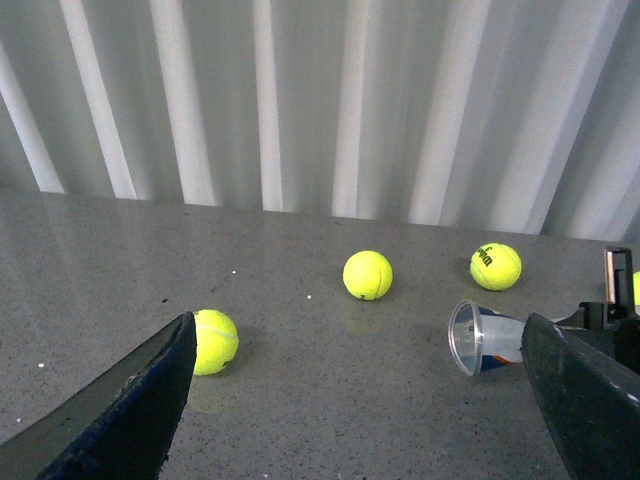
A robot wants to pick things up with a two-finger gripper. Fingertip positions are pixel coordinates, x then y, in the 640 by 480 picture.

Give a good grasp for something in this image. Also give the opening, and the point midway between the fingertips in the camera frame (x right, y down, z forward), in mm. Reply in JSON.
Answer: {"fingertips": [[335, 273], [400, 283]], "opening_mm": 90, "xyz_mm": [65, 44, 545]}

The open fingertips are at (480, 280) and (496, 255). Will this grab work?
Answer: Yes

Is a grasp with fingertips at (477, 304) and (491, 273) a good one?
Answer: No

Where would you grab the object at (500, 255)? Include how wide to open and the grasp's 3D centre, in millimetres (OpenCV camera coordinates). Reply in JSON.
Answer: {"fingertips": [[466, 259], [523, 271]], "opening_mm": 82, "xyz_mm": [260, 29, 593]}

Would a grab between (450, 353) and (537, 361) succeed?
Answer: Yes

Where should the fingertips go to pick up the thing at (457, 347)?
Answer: [[447, 334], [525, 333]]

